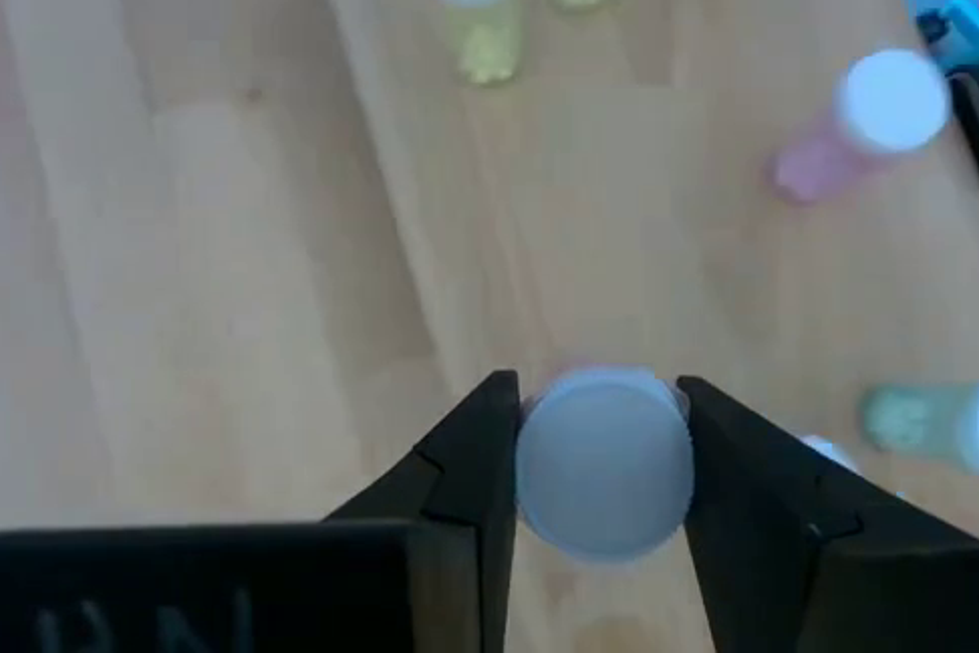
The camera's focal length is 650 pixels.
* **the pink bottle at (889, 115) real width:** 24mm
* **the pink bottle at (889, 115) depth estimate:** 163mm
